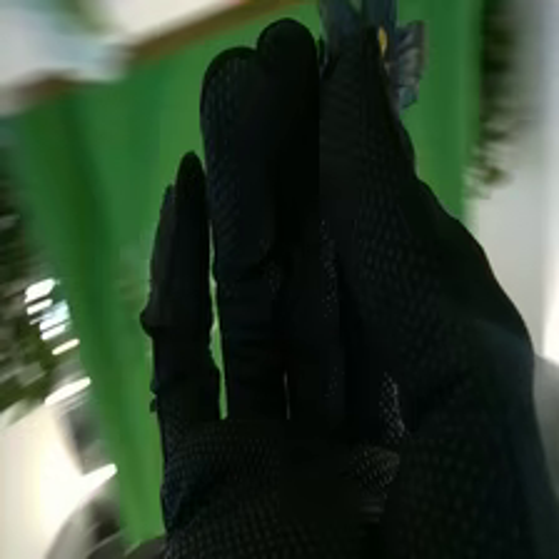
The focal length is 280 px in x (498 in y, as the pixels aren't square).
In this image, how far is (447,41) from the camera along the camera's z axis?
1248 millimetres

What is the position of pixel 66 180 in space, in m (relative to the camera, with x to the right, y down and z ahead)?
(-0.890, -0.224, 1.151)

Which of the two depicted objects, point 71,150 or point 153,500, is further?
point 153,500

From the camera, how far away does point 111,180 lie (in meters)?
1.22

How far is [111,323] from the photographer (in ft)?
4.44

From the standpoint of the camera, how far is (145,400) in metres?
1.49

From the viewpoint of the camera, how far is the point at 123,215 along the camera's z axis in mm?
1271

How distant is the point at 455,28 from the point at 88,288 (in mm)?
1759

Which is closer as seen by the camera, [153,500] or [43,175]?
[43,175]

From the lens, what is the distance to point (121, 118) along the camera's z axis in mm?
1158

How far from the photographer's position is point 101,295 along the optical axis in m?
1.31

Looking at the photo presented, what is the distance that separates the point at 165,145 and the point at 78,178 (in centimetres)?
35.9

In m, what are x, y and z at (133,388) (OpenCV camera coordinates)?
(-0.772, 0.323, 1.457)

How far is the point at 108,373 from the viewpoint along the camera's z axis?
4.531 ft

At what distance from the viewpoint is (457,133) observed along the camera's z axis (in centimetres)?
130.7

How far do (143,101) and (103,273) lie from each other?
49.2cm

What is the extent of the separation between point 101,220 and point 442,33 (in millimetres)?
1593

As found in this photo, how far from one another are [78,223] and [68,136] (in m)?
0.20

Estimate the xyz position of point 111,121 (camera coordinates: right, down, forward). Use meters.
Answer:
(-0.704, -0.362, 1.151)

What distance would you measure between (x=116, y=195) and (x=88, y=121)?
195 millimetres
